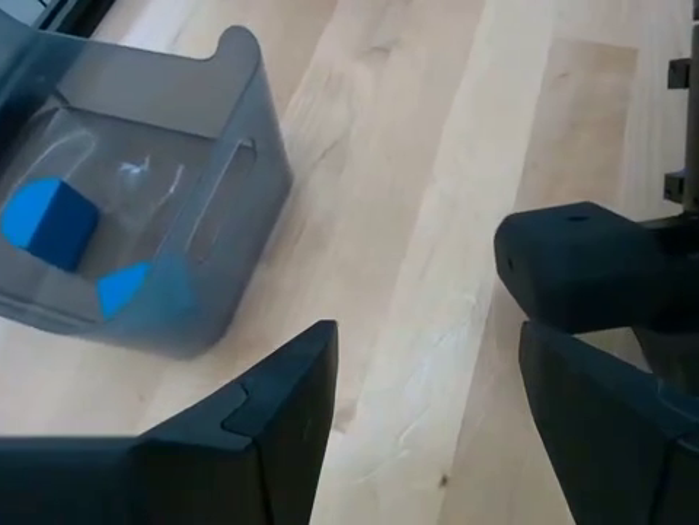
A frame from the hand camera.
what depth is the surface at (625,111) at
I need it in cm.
Roughly 24.8 centimetres.

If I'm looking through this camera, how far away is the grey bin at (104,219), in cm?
Roughly 27.1 centimetres.

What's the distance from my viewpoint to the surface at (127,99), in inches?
Roughly 11.1 inches.

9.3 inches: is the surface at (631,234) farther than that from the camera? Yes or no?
No.

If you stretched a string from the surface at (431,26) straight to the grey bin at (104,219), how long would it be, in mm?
Roughly 225 millimetres.

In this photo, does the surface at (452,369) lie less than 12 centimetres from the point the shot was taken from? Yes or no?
No.

